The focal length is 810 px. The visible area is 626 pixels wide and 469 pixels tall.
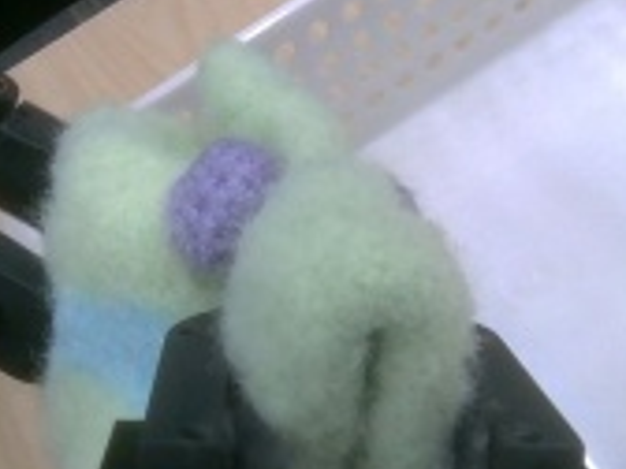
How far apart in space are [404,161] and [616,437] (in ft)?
0.468

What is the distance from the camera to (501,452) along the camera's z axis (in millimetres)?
71

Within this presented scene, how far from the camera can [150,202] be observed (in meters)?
0.092

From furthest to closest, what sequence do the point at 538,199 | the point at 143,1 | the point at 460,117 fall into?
the point at 143,1
the point at 460,117
the point at 538,199

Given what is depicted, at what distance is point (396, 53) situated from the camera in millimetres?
344

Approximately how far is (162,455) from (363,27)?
0.277 metres

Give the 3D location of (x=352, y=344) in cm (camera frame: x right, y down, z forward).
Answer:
(0.3, 1.0, 7.4)

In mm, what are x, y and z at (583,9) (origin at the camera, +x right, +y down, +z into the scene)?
(119, -99, 381)

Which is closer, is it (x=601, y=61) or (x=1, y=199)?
(x=1, y=199)

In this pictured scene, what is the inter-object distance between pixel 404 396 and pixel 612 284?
0.249m

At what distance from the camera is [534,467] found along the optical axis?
7.1 cm

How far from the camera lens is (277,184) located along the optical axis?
0.287 ft

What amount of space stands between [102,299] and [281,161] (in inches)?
1.03

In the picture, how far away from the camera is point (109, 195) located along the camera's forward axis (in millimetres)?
93

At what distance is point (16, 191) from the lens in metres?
0.181

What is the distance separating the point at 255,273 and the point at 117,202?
0.076 feet

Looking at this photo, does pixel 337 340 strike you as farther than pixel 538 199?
No

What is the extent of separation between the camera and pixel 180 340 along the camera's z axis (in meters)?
0.085

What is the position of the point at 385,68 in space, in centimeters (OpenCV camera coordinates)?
(2.9, -6.7, 34.4)

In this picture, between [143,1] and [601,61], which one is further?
[143,1]

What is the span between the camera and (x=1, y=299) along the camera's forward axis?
0.146 metres

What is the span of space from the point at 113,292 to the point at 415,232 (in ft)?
0.117

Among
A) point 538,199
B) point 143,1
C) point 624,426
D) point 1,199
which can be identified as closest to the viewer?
point 1,199
